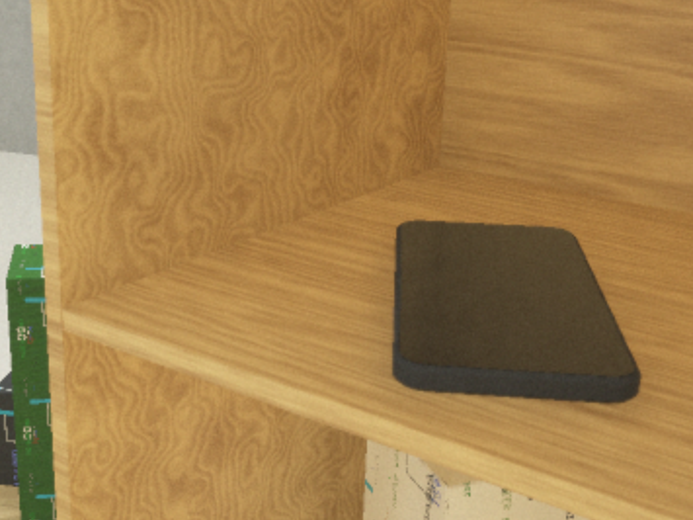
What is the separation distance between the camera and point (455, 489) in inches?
17.02

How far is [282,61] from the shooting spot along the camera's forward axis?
1.435 feet

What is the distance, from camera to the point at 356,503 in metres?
0.569

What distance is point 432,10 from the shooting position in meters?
0.528

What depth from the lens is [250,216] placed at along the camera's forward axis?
44.2 centimetres

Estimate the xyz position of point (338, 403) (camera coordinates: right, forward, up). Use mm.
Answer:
(-2, 308, -40)

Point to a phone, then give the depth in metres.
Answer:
[504,315], 0.353 metres

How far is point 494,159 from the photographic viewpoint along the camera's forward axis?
1.800 feet

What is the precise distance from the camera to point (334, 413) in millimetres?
310

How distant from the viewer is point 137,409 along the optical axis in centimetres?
40.8
